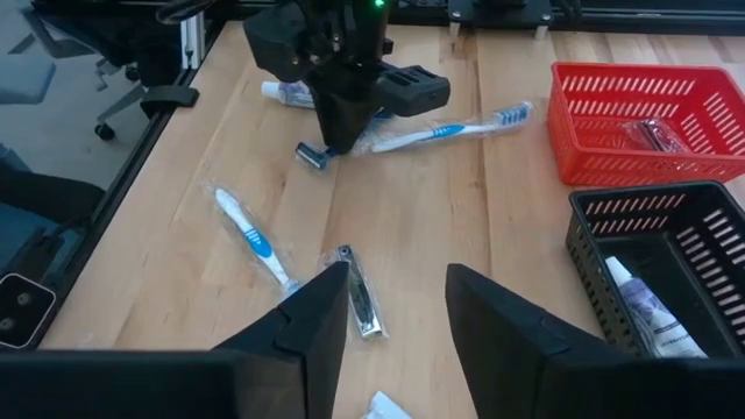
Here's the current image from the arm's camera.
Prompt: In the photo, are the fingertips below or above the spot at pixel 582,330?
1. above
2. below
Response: 1

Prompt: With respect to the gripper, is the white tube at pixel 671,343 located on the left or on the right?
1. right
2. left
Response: 1

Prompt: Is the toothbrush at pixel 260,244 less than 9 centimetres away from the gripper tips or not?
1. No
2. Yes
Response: 1

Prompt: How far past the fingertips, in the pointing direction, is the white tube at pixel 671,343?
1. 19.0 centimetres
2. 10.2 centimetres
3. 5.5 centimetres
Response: 2

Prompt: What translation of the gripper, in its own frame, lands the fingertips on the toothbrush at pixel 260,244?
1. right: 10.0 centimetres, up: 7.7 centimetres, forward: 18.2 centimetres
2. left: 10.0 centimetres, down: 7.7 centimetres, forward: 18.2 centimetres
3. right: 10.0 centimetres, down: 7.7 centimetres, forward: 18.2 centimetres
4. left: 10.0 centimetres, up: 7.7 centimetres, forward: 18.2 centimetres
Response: 2

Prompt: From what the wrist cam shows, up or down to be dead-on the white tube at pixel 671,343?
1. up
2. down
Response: 2

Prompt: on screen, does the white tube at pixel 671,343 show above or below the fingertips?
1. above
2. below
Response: 2

